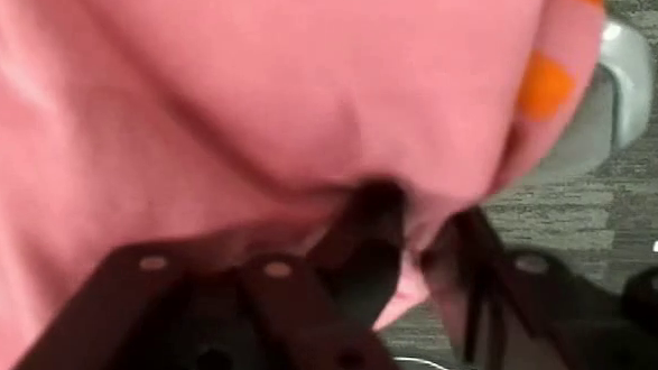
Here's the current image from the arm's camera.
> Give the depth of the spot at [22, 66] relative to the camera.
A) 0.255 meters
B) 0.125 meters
B
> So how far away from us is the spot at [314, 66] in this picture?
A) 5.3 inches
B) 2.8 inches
A
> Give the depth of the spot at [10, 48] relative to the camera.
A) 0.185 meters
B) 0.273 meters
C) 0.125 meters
C
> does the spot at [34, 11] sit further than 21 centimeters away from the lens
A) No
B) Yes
A
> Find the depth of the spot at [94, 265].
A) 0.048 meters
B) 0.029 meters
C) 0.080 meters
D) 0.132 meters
D
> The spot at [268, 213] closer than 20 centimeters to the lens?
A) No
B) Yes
B
